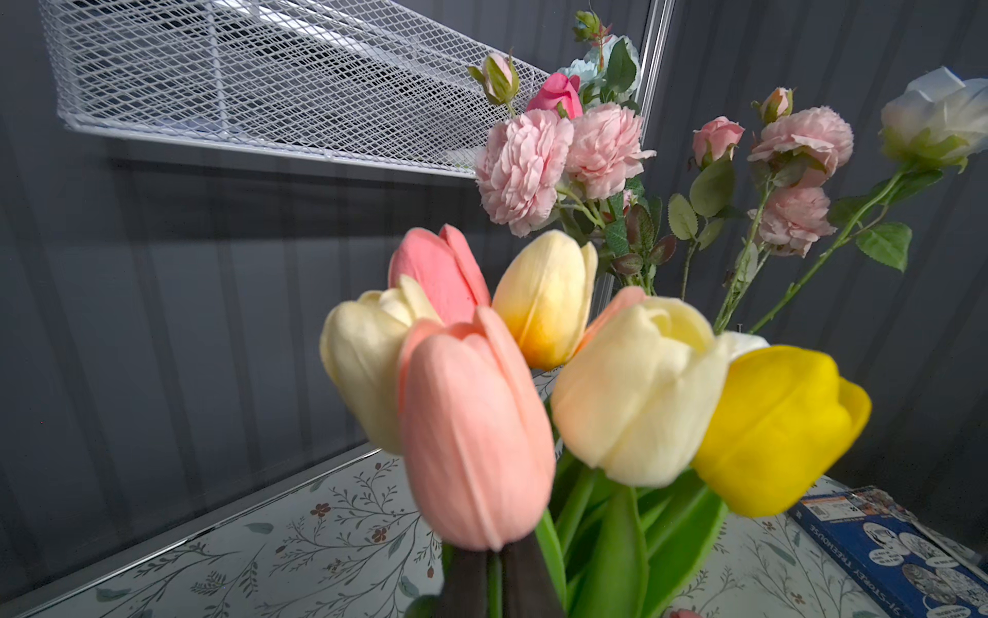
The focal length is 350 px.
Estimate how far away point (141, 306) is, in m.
0.30
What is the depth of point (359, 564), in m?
0.34
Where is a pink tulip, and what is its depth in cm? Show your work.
Position in the image: (434, 258)
Opposite edges: (400, 243), (490, 301)
Apparent size = √((490 - 400)² + (301 - 243)²) = 107 px
Actual size ≈ 3.6 cm
Depth = focal length × actual size / apparent size = 350 × 3.6 / 107 = 11.8 cm
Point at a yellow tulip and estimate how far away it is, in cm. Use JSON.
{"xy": [790, 417], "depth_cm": 8.4}
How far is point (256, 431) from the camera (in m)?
0.40
